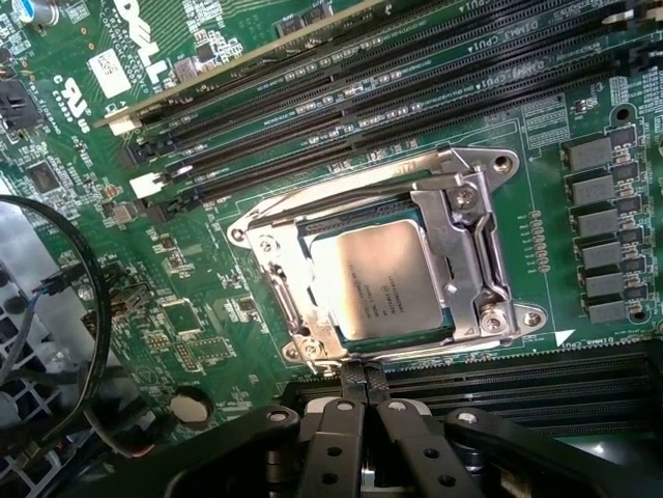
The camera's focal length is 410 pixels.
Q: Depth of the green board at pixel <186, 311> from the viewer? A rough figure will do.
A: As far as I can tell, the green board at pixel <186, 311> is 18 centimetres from the camera.
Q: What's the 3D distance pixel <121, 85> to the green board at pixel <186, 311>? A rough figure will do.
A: Pixel <121, 85> and the green board at pixel <186, 311> are 9 centimetres apart.
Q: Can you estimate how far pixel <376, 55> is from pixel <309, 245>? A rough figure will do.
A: The actual distance between pixel <309, 245> and pixel <376, 55> is close to 6 centimetres.
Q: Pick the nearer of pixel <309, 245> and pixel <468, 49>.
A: Comparing how far pixel <309, 245> and pixel <468, 49> are from the camera, the nearer is pixel <468, 49>.
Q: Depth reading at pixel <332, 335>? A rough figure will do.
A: Along the camera's viewing axis, pixel <332, 335> is 16 centimetres out.
